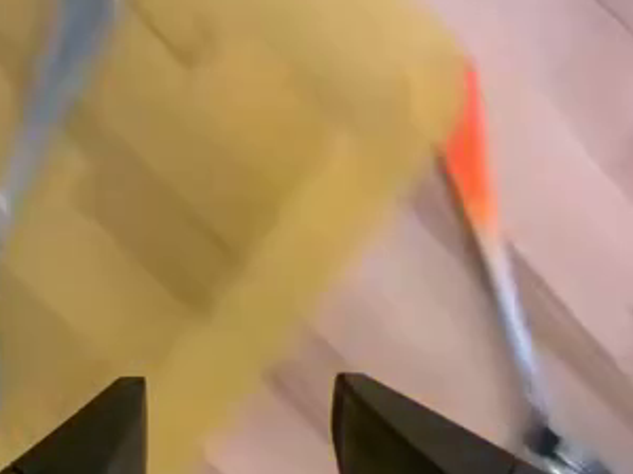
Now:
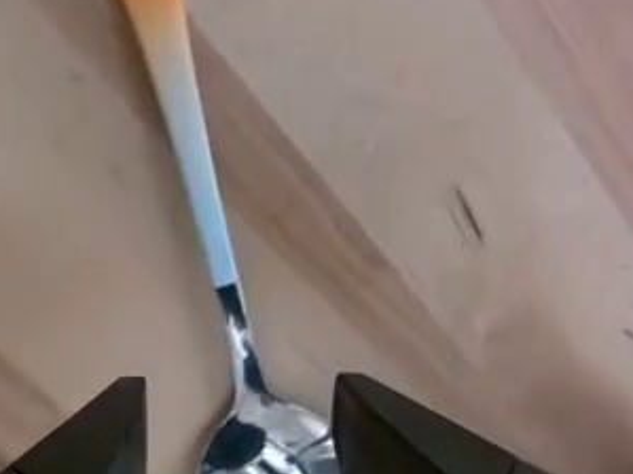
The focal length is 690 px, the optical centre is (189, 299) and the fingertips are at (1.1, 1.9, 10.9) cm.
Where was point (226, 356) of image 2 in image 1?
[522, 411]
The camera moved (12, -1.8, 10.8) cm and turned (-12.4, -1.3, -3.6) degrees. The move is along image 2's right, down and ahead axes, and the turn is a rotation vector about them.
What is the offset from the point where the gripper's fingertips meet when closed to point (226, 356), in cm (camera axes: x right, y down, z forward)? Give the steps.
Same point in image 1: (522, 411)
Lens distortion: small
With the camera's turn undone = (522, 411) rotated by (12.4, 1.3, 3.6) degrees = (533, 282)
Shift in x = 533 - 226 = 307 px
Pixels from centre = 533 - 189 = 344 px
Depth = (focal length * move right - pixels from centre * move ahead) / shift = (690 * 12 - 344 * 10.8) / 307 = (8280 - 3715.2) / 307 = 4564.8 / 307 = 14.9 cm
Right of the camera = (x - centre x) * depth / focal length = (226 - 189) * 14.9 / 690 = 0.8 cm
Down from the camera = (y - centre y) * depth / focal length = (356 - 299) * 14.9 / 690 = 1.2 cm
From the fingertips = (right, down, depth) - fingertips = (0.8, 1.2, 14.9) - (1.1, 1.9, 10.9) = (-0.3, -0.7, 4.0) cm
Between the fingers? no
